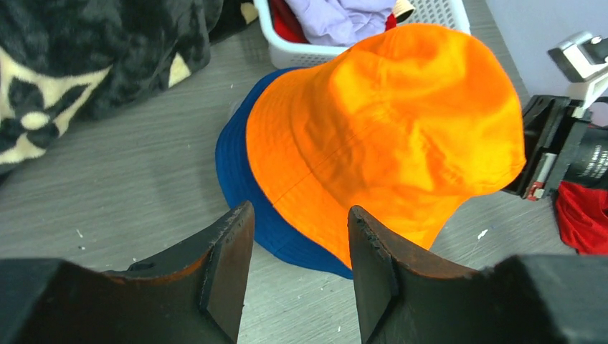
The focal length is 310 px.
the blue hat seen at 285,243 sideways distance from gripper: left by 14 millimetres
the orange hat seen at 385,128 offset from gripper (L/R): right by 53 millimetres
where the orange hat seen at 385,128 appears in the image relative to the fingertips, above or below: above
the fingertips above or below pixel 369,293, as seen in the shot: above
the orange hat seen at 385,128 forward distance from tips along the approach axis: 62 millimetres
